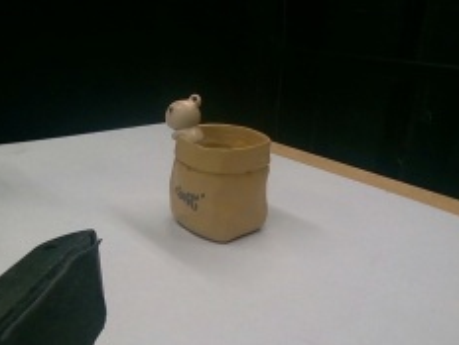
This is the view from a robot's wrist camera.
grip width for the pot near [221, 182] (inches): 3.1
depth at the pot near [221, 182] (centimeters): 31.8
